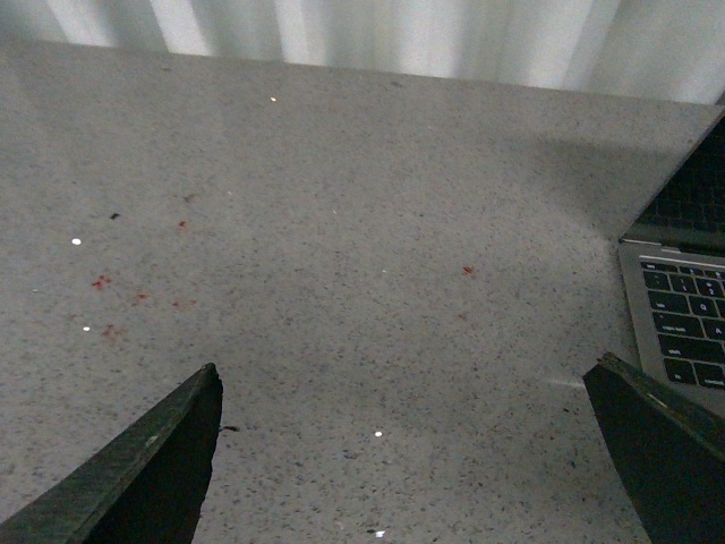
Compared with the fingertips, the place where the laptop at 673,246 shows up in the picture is higher.
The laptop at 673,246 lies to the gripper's right.
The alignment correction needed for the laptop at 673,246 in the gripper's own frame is 247 millimeters to the right and 92 millimeters down.
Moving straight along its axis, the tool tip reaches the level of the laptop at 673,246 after 254 millimeters.
